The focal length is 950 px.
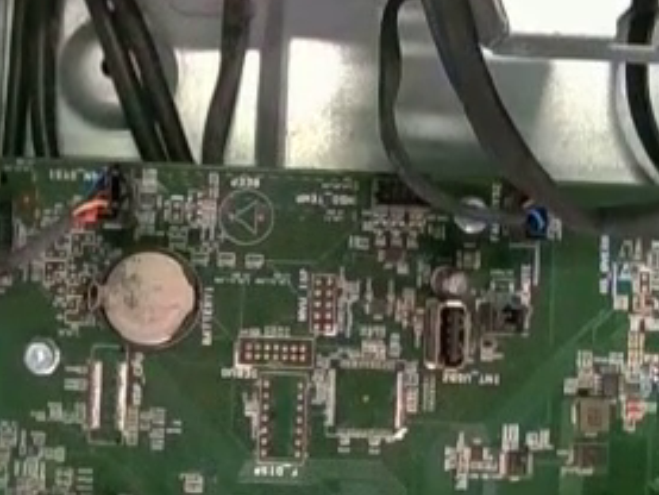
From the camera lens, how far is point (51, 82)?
0.742 feet

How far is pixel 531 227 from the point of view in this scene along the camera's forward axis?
0.20 m

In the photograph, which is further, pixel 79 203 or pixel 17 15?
pixel 17 15

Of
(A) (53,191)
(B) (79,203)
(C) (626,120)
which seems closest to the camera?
(B) (79,203)

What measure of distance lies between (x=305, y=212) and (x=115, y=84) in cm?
5.5

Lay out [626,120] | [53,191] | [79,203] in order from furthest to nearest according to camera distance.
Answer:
1. [626,120]
2. [53,191]
3. [79,203]

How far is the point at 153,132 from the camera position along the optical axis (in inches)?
8.72

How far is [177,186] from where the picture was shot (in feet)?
0.69

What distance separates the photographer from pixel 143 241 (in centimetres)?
21.0

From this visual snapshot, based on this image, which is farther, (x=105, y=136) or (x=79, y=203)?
(x=105, y=136)

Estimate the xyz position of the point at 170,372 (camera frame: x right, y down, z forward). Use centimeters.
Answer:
(-3.5, 2.8, 20.9)

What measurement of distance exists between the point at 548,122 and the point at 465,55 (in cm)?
8.9

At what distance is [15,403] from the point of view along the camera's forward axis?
20.6 centimetres

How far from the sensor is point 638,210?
0.672ft

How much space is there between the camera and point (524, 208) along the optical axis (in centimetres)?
19.8

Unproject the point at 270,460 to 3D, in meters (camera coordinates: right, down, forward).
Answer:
(-0.013, 0.047, 0.208)

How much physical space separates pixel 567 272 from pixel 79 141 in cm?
11.9

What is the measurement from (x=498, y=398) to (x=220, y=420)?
62 millimetres

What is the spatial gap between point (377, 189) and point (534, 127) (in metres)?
0.05

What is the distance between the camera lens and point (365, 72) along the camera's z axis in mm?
228

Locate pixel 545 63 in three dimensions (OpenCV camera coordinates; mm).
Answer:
(52, -45, 231)

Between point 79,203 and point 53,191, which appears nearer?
point 79,203

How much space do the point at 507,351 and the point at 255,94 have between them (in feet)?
0.28
